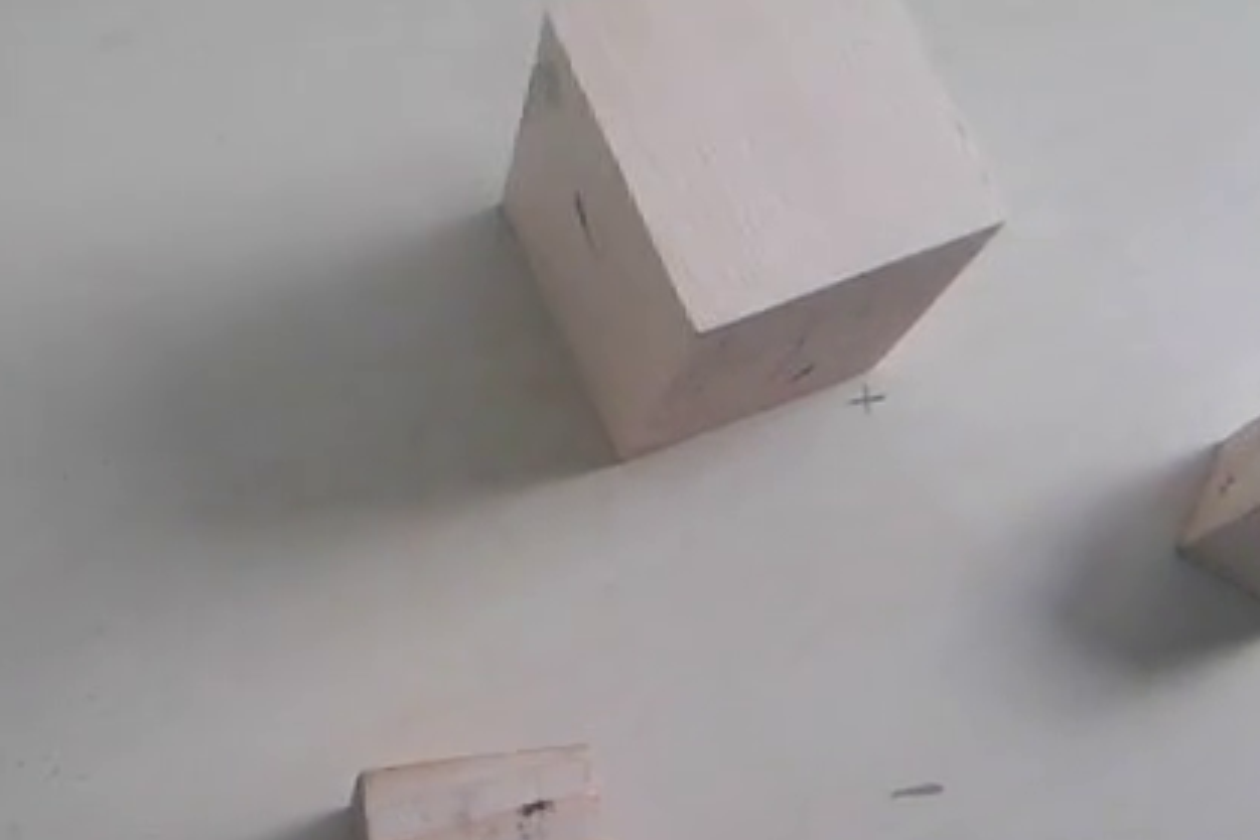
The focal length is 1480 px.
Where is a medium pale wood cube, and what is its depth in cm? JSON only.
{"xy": [753, 185], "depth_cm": 32.0}
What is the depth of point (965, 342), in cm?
40.8
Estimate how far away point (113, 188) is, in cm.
38.5
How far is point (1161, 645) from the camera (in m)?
0.393
